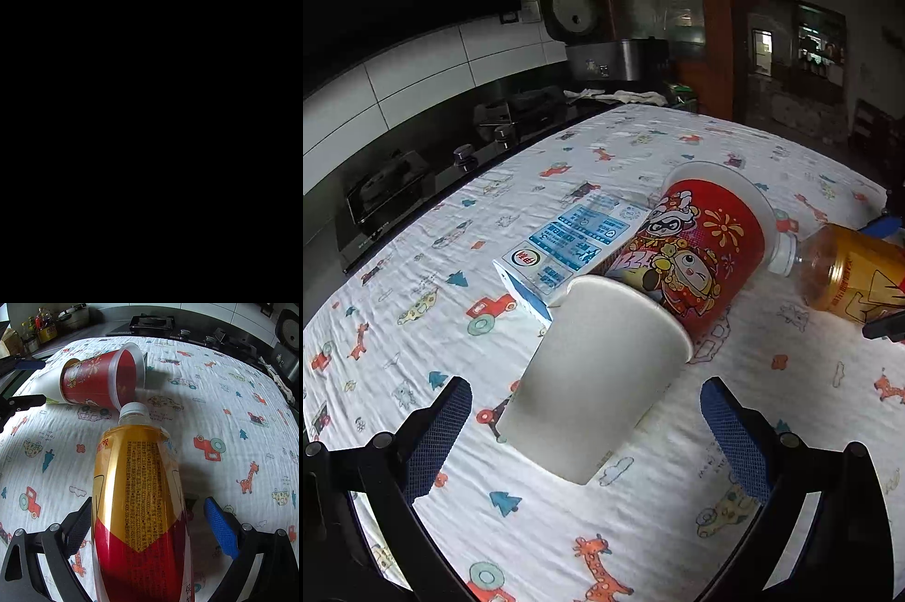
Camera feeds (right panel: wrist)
depth of the white cup seen at 598,375
Answer in centimetres. Digits only.
11.2
depth of pixel 709,406
Answer in centimetres. Digits only.
10.5
depth of pixel 397,417
Answer in centimetres. Digits only.
15.9
depth of pixel 363,240
Answer in centimetres. Digits only.
35.7
depth of pixel 459,225
Answer in centimetres. Digits only.
29.9
